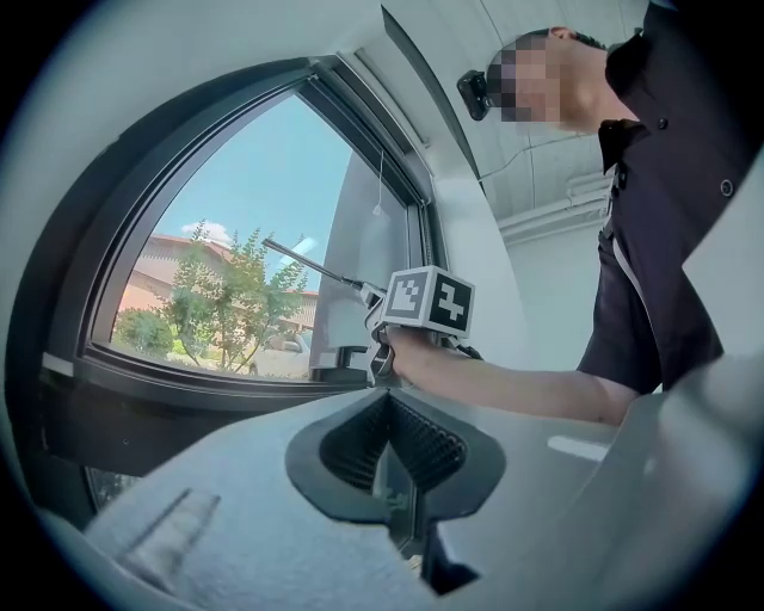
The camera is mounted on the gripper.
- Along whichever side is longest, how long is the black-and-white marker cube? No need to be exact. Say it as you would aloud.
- ninety-eight millimetres
